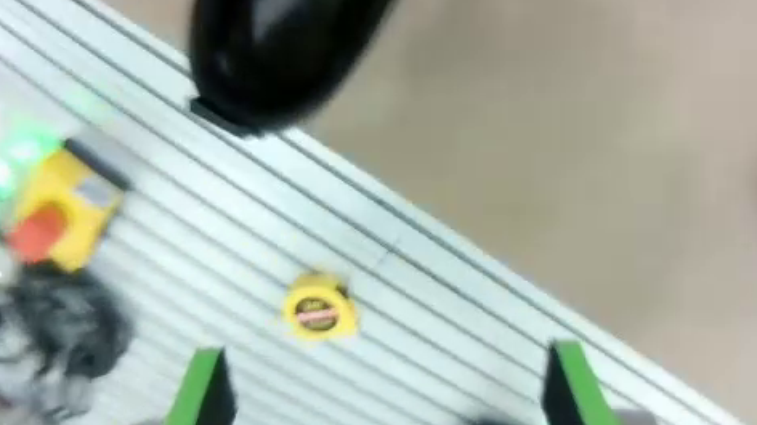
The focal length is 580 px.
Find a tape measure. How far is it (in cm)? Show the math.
Location: (318, 305)
Opposite edges: (312, 272), (325, 339)
Size in pixels = √((325 − 312)² + (339 − 272)²) = 68 px
True size ≈ 6.1 cm
Depth = focal length × true size ÷ size in pixels = 580 × 6.1 ÷ 68 = 52.0 cm
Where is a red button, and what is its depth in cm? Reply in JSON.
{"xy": [32, 238], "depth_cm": 39.7}
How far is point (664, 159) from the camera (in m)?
0.289
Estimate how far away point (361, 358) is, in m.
0.544
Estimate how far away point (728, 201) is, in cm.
29.6
